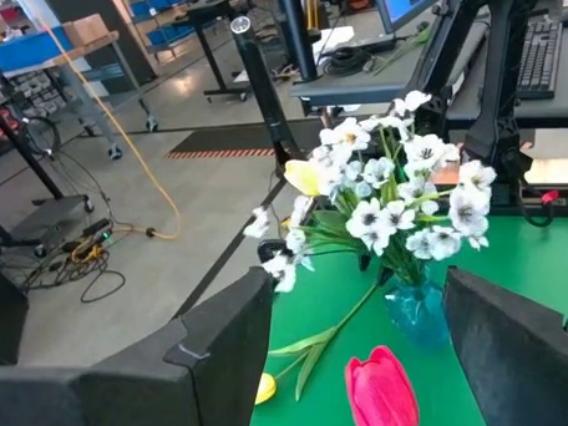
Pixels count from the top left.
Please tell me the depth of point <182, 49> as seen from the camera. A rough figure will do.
Around 623 centimetres
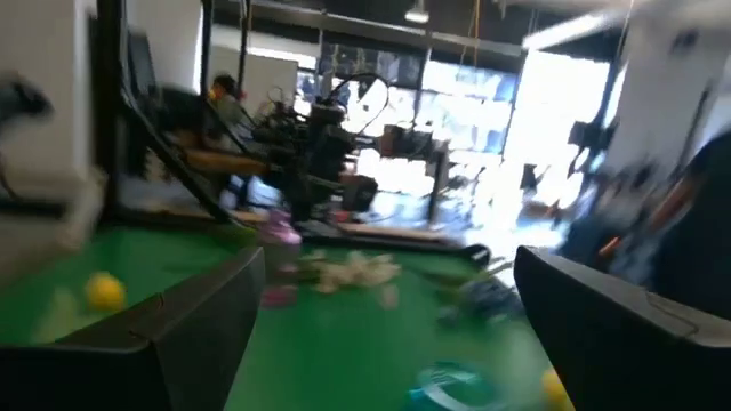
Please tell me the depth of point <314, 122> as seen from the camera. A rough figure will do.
Around 61 centimetres
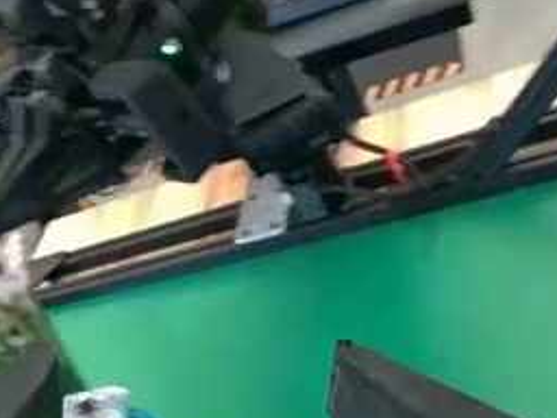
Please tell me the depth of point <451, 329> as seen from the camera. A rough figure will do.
Around 55 centimetres
